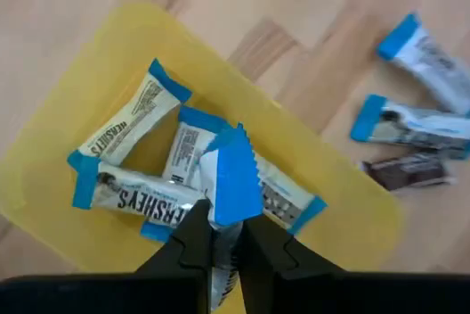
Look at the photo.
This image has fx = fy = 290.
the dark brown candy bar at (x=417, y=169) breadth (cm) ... 2.1
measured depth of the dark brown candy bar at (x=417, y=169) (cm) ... 20.8
